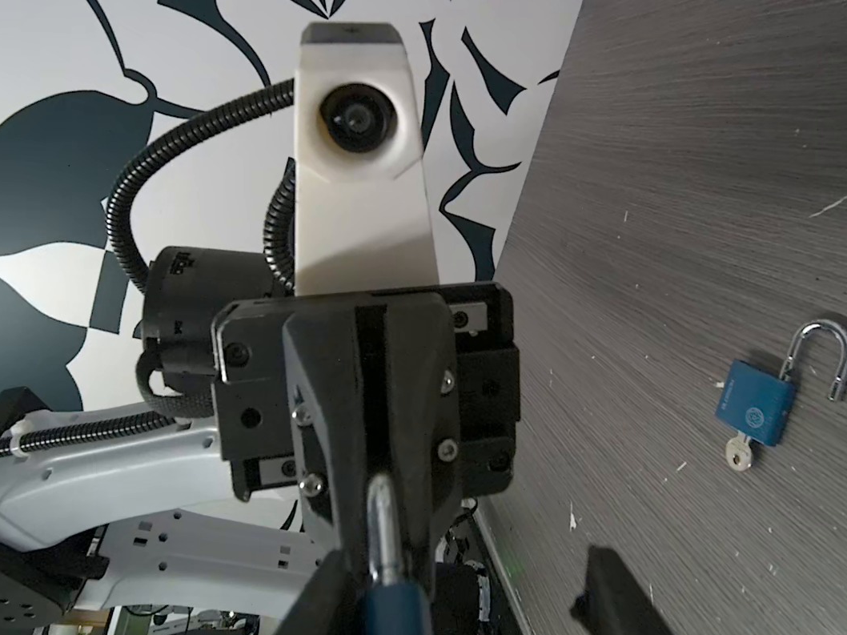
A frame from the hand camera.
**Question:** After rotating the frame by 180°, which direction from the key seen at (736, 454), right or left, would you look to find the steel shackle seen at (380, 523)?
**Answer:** right

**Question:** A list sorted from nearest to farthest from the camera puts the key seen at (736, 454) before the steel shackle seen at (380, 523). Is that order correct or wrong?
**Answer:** wrong

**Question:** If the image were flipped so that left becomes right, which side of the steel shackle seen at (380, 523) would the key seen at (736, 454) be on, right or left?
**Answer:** left

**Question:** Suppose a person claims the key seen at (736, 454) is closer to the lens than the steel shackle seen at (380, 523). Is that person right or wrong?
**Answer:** wrong

